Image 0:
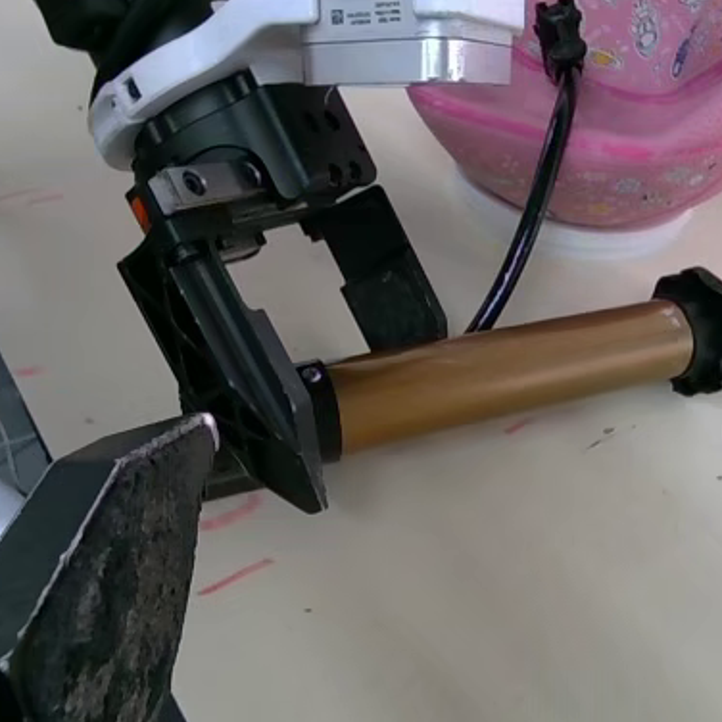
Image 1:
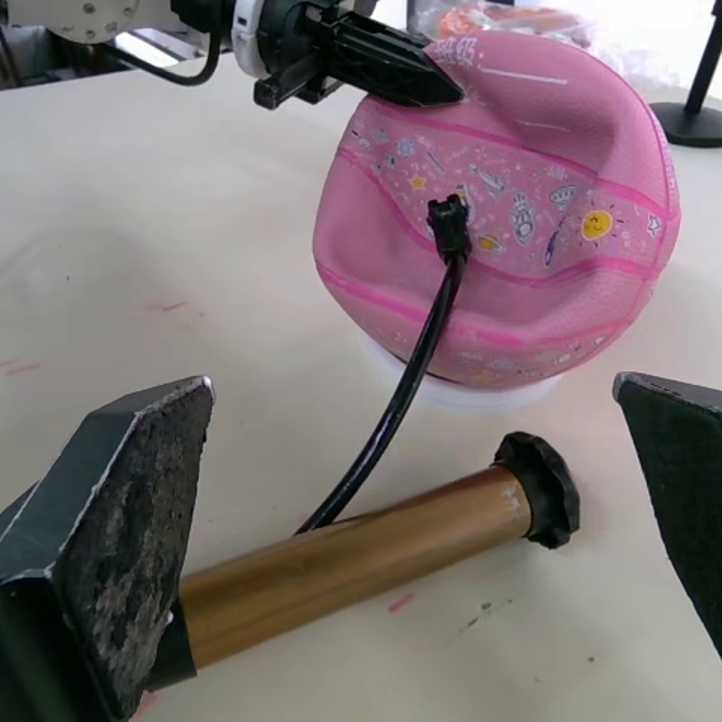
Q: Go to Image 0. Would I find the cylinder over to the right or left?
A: right
